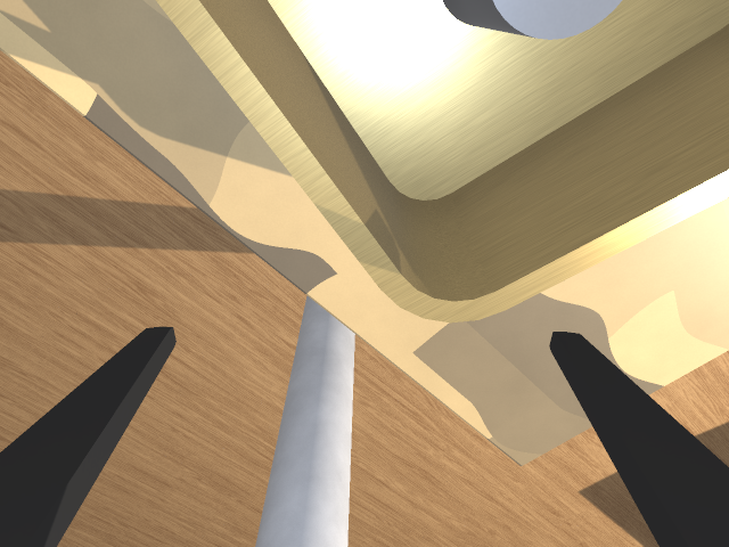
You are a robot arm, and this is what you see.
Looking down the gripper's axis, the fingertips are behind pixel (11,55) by 9.7 centimeters.
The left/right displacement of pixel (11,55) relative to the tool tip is 13.5 centimeters to the left.
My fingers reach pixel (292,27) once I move 2.7 centimeters to the left, 7.1 centimeters up and 9.4 centimeters forward.
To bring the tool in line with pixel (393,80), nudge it right.
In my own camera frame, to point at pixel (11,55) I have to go up.
